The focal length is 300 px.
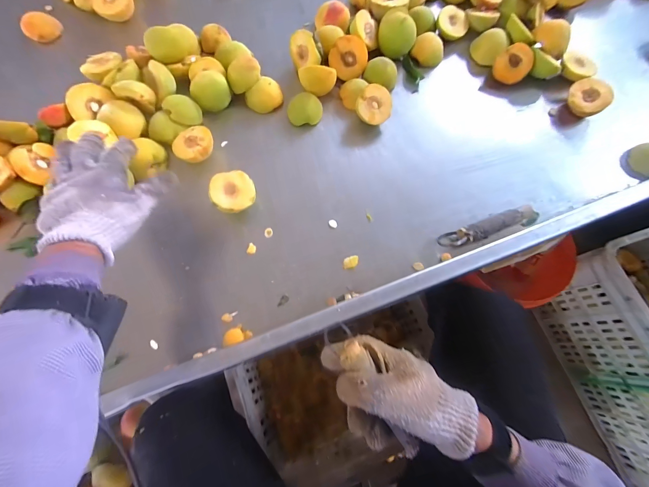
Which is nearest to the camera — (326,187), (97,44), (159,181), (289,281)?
(159,181)

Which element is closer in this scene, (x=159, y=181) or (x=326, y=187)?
(x=159, y=181)

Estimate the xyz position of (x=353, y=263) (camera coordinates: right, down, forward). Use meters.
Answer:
(0.041, 0.028, 0.419)

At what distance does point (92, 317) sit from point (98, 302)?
16 millimetres

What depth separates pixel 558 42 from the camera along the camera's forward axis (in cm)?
50.1

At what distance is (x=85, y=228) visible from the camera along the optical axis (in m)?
0.283

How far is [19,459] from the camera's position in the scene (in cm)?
16.9

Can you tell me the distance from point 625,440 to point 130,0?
4.321 feet

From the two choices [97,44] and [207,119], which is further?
[97,44]

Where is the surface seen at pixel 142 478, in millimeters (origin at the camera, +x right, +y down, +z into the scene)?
(-196, 253, 322)

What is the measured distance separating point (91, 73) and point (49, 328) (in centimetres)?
47.5

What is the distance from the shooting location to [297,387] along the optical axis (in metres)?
0.592

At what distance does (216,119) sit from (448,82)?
0.405 meters

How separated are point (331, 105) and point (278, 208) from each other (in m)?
0.208

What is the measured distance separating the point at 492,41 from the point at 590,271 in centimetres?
46.7

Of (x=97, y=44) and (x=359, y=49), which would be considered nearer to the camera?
(x=359, y=49)

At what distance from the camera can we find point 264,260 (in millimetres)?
422

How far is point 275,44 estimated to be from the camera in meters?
0.562

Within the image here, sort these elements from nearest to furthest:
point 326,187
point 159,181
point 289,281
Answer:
point 159,181, point 289,281, point 326,187

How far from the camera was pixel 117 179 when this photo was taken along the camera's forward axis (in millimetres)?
329

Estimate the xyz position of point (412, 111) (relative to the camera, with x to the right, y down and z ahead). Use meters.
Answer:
(0.148, -0.224, 0.505)

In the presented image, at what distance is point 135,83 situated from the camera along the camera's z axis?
1.524ft

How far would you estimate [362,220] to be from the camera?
0.444 m
